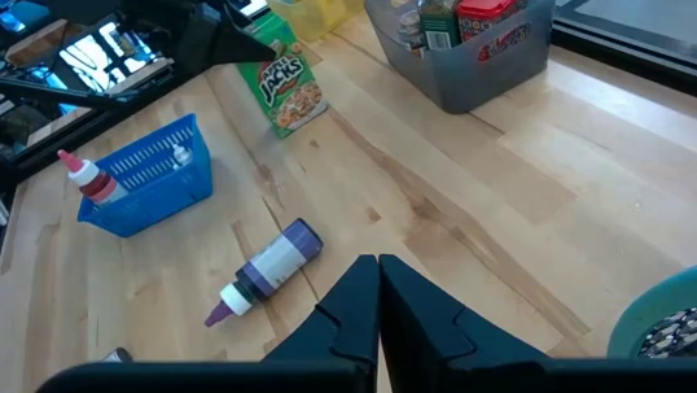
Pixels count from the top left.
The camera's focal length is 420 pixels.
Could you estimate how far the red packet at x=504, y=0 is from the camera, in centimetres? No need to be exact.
About 40 cm from the camera.
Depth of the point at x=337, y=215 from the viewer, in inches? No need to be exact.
About 16 in from the camera.
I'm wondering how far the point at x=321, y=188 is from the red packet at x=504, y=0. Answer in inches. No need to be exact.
I get 10 in.
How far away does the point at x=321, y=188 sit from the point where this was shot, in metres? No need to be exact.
That's 0.44 m.
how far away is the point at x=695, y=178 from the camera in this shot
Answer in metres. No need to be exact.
The camera is 0.31 m from the point at x=695, y=178.
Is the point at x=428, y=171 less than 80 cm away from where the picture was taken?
Yes
